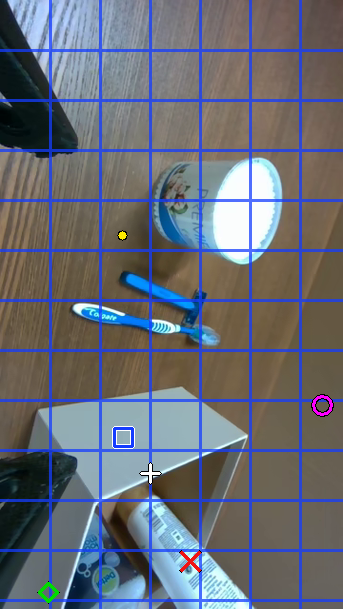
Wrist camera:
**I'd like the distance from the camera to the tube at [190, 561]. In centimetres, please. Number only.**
31.2

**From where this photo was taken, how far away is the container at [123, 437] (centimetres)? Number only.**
25.9

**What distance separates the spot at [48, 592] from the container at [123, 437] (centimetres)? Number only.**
11.0

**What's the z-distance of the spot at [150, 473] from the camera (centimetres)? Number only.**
22.7

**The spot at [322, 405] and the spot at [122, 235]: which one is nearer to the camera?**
spot at [122, 235]

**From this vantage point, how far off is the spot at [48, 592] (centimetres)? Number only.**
21.4

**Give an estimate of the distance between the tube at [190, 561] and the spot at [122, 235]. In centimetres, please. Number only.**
33.1

